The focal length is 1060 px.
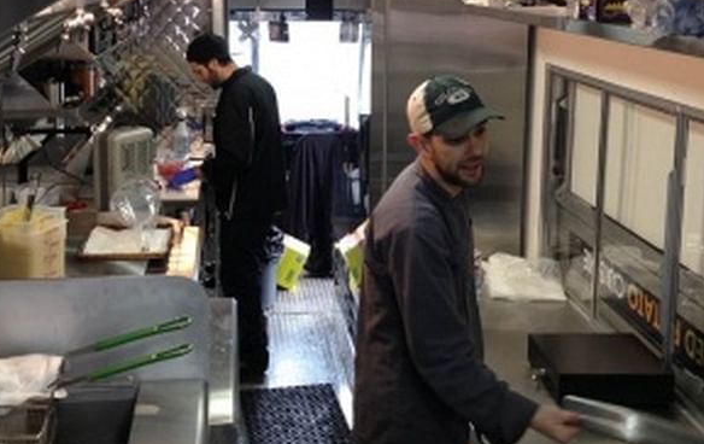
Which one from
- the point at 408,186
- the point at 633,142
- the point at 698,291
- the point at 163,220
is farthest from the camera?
the point at 163,220

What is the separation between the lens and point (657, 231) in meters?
3.10

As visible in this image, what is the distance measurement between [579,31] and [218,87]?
2818 mm

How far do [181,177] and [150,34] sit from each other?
2.57 m

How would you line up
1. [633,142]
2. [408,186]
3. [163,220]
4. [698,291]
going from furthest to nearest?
[163,220]
[633,142]
[698,291]
[408,186]

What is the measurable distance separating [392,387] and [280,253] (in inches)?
141

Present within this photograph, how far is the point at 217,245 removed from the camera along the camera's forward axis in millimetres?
5719

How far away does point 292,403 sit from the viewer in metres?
4.72

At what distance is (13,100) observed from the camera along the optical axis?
3.88 meters

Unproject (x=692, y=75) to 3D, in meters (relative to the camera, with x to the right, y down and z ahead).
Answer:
(0.86, -0.37, 2.73)

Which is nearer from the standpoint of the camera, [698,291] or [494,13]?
[698,291]

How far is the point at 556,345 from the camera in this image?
2872 millimetres

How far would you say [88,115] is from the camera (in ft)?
17.4

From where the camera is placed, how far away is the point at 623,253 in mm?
3322

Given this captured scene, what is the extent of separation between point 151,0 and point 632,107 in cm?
491

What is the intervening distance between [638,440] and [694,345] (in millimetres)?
414

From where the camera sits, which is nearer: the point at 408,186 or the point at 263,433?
the point at 408,186

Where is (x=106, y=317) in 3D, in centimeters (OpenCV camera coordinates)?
(-49, 19, 211)

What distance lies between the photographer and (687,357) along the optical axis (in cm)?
281

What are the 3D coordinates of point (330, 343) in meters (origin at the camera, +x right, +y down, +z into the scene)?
(-0.11, 0.64, 5.57)

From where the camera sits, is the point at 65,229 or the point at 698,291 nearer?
the point at 698,291

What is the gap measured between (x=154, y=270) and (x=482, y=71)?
1499 mm

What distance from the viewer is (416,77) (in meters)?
4.11
